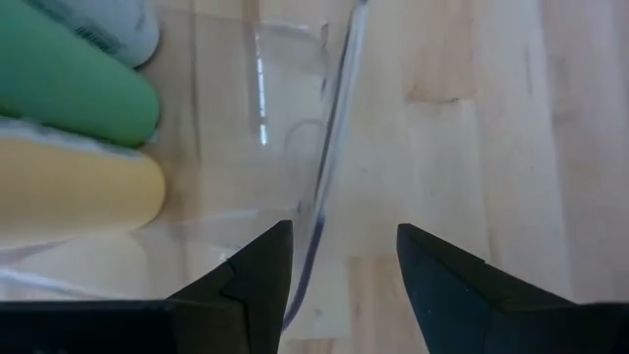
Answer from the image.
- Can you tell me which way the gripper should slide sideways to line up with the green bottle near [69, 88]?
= left
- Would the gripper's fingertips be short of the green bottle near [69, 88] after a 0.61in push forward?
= yes
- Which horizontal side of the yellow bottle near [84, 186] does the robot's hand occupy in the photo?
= right
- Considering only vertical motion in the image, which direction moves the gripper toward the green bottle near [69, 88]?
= up
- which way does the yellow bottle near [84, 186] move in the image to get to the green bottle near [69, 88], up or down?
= up
